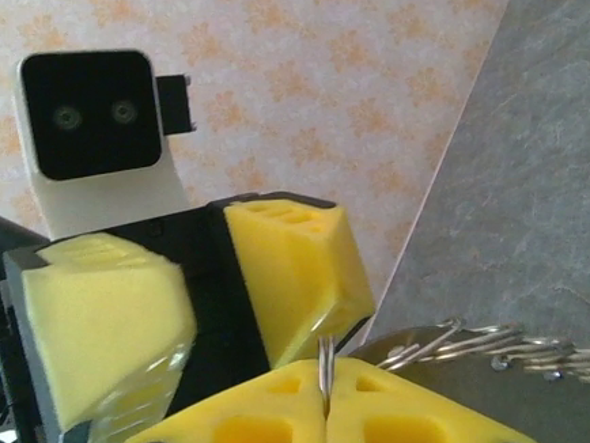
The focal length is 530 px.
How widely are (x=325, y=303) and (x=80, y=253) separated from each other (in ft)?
0.198

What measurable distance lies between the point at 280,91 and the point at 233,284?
1.880 feet

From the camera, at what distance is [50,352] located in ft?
0.368

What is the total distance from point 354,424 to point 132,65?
0.495 ft

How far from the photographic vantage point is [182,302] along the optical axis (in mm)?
113

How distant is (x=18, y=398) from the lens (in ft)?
0.533

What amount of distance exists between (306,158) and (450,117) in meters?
0.218

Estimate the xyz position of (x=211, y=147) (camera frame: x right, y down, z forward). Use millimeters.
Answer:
(-113, -102, 729)

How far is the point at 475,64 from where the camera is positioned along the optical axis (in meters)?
0.736

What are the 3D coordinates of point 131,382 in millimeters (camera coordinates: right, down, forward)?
(-32, 32, 109)

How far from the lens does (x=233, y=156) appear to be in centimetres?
73.5

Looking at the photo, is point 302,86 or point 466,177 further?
point 302,86

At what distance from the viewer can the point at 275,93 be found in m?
0.721

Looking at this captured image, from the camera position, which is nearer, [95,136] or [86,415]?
[86,415]

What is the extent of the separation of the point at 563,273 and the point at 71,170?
0.337m

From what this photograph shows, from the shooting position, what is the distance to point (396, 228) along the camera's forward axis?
0.781 metres

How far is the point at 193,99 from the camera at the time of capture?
0.713 meters

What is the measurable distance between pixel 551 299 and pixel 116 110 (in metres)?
0.331

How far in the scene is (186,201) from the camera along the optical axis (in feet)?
0.648

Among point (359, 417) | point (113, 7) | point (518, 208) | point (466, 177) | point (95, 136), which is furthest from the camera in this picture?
point (113, 7)

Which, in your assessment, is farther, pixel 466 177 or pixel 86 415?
pixel 466 177

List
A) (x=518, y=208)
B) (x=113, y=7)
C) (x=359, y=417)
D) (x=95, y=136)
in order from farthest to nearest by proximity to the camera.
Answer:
(x=113, y=7) → (x=518, y=208) → (x=95, y=136) → (x=359, y=417)

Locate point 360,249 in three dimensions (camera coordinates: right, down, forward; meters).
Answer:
(0.098, 0.040, 0.783)
